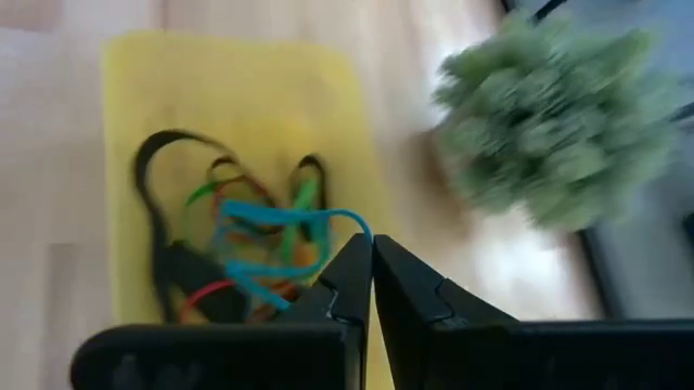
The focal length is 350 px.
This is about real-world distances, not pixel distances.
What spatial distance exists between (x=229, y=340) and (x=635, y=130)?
227 mm

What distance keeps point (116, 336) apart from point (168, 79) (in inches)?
9.29

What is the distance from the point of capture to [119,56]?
223 mm

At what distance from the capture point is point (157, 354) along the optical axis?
0.034 m

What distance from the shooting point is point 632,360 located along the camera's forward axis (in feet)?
0.118

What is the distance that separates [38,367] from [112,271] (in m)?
0.050

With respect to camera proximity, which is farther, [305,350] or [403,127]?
[403,127]

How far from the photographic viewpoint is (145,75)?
22.6 cm

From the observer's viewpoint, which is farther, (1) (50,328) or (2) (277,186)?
(2) (277,186)

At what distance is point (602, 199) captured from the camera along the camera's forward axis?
0.207m

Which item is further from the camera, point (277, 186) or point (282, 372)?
point (277, 186)

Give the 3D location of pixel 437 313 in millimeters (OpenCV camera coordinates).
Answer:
(16, 21, 62)

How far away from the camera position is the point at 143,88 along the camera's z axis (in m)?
0.223

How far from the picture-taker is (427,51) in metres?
0.338

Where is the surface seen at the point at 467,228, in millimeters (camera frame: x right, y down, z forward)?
(101, 29, 291)

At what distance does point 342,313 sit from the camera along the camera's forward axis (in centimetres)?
6.0

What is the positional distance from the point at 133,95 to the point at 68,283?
0.115 m
